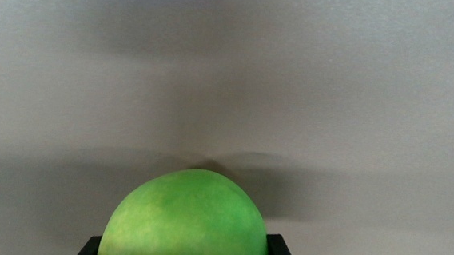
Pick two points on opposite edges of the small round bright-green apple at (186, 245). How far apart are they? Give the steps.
True size ≈ 7.0 cm
Edges: (100, 245), (266, 245)
Size in the image = 266 − 100 = 166 px
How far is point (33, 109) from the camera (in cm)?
17.5
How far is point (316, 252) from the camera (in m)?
0.190
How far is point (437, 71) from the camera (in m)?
0.138
